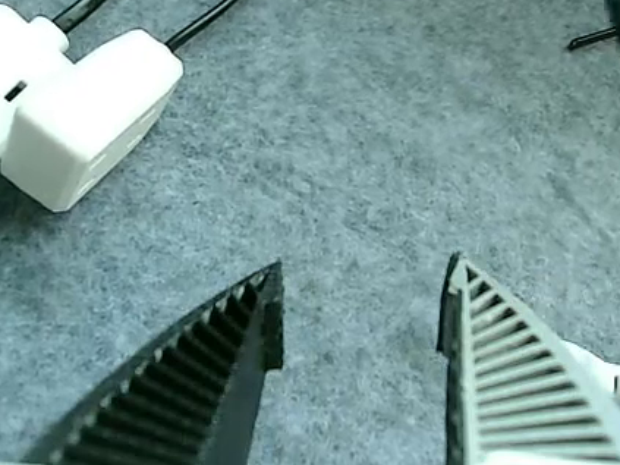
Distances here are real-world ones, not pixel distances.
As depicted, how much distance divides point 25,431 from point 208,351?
79mm

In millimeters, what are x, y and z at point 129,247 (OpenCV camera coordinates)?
(-49, 4, 183)

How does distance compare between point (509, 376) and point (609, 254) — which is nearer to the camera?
point (509, 376)

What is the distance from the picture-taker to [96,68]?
16.3cm

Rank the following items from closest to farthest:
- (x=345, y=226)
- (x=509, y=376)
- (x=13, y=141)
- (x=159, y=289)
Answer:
(x=509, y=376) < (x=13, y=141) < (x=159, y=289) < (x=345, y=226)

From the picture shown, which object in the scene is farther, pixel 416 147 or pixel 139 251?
pixel 416 147

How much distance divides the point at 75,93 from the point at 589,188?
181mm

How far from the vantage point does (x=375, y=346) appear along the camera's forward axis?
0.637 feet

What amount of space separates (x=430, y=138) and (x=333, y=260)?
0.199 feet

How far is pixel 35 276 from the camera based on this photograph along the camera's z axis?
6.82 inches

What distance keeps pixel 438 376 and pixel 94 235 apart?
4.16 inches

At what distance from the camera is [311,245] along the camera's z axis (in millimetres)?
200

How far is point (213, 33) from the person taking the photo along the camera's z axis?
0.22m

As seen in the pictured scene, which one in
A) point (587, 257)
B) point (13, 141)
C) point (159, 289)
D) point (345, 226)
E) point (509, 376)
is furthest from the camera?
point (587, 257)

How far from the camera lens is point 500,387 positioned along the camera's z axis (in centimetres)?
9.5

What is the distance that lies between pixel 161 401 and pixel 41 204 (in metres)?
0.09

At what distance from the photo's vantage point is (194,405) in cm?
9.7

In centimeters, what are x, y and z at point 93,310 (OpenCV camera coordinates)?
(-5.6, 2.0, 17.4)

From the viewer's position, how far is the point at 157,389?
3.85 inches

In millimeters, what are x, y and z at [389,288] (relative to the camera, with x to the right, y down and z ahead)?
(24, 17, 202)

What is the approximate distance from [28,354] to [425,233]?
12.0cm

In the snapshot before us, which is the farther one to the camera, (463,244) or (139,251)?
(463,244)

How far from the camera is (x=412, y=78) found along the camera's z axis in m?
0.23
